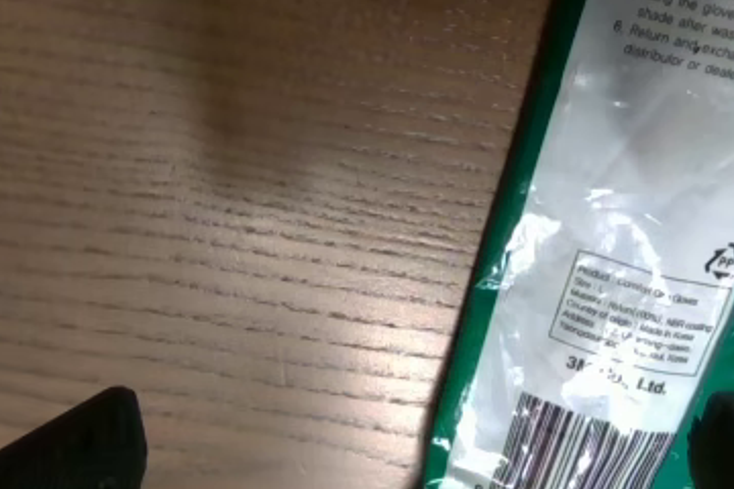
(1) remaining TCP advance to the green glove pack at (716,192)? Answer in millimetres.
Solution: about 46 mm
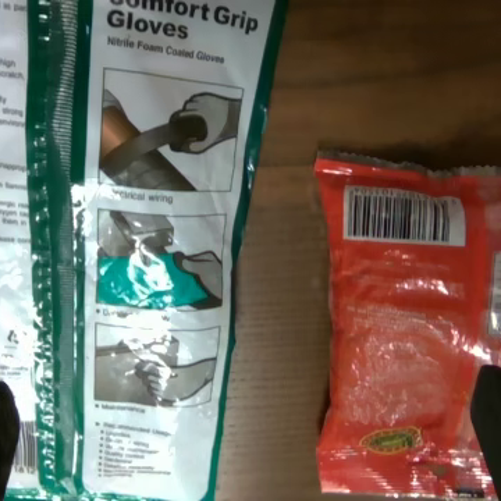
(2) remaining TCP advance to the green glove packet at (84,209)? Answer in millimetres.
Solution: about 80 mm
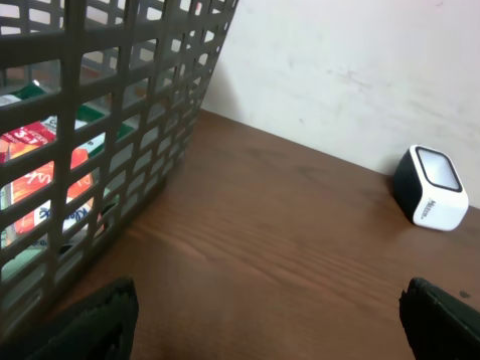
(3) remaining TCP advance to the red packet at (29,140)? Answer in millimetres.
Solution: about 198 mm
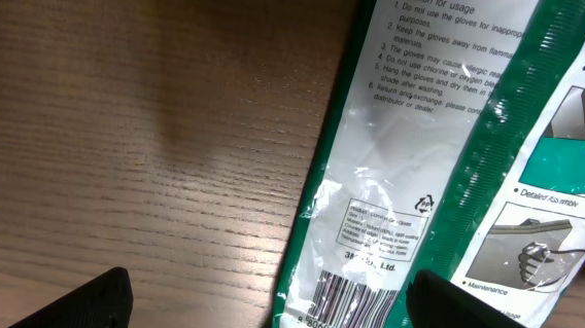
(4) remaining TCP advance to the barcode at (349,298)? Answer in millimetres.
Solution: about 39 mm
